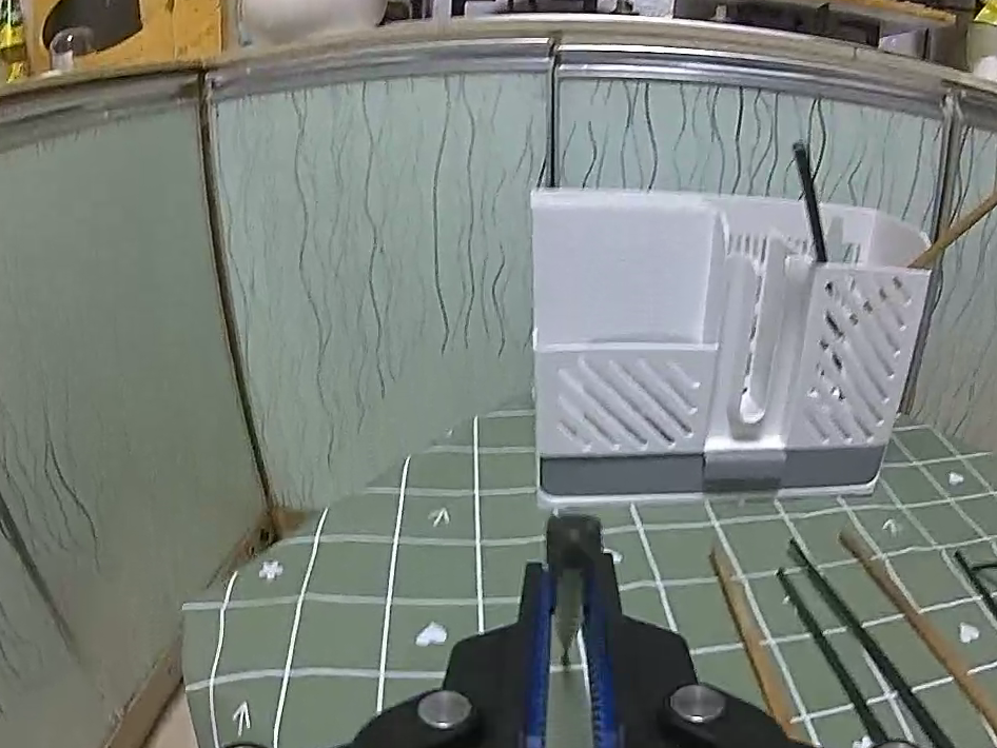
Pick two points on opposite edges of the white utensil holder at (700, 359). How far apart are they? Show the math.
Real size: about 19.0 cm
Edges: (730, 199), (730, 491)
Apparent size = 491 - 199 = 292 px
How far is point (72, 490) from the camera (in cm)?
53.9
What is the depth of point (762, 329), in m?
0.361
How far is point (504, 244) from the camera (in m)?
0.727
